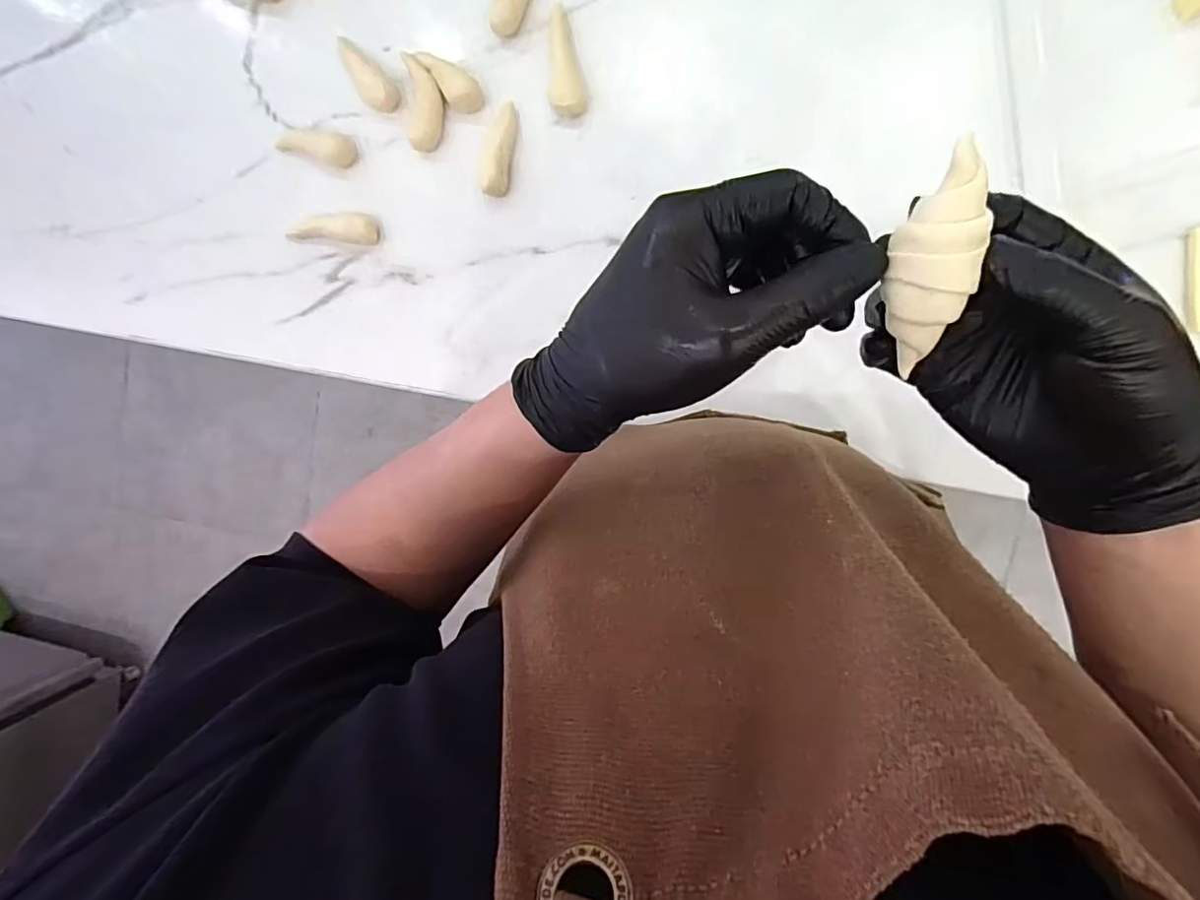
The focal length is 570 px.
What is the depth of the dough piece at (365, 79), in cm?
52.1
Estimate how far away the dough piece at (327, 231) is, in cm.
53.9
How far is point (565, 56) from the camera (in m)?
0.488
